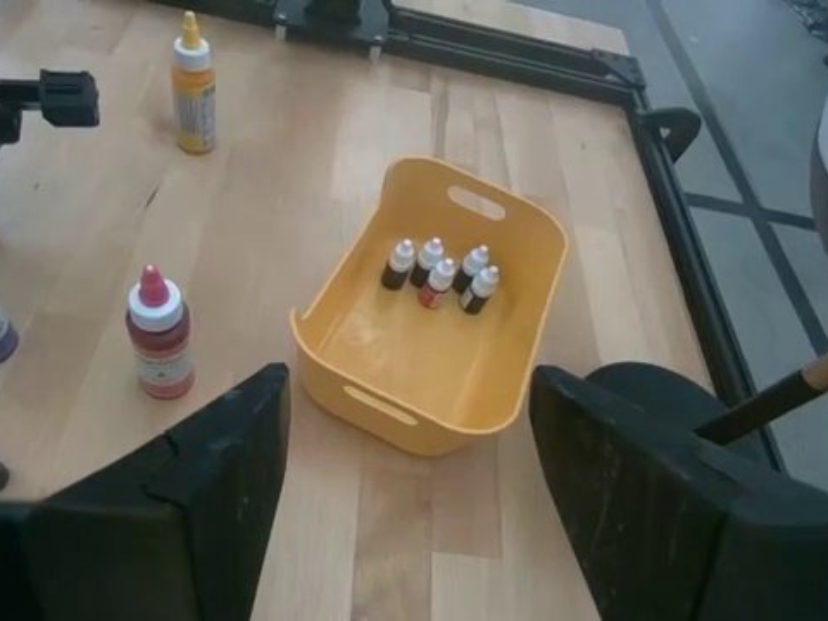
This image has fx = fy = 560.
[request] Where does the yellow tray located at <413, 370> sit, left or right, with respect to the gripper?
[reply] Right
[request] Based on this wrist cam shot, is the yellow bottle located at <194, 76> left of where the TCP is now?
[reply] Yes
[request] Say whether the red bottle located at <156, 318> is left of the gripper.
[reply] Yes
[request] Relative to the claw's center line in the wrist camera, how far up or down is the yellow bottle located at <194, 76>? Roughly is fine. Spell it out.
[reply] Seven centimetres up
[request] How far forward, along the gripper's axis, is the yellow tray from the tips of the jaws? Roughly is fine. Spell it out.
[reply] Twenty-seven centimetres
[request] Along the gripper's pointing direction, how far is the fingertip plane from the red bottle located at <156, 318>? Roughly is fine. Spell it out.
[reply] Eighteen centimetres
